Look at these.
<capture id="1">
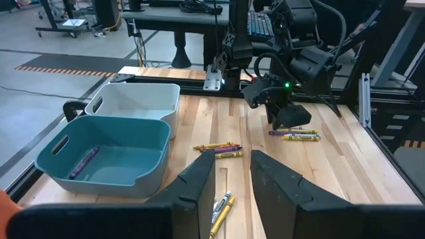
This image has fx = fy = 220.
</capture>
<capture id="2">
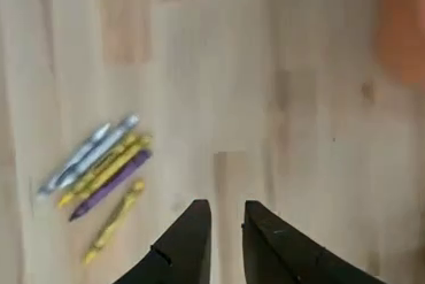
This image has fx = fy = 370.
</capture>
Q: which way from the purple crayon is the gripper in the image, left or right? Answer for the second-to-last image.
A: Right
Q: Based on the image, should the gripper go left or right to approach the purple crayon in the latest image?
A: Left
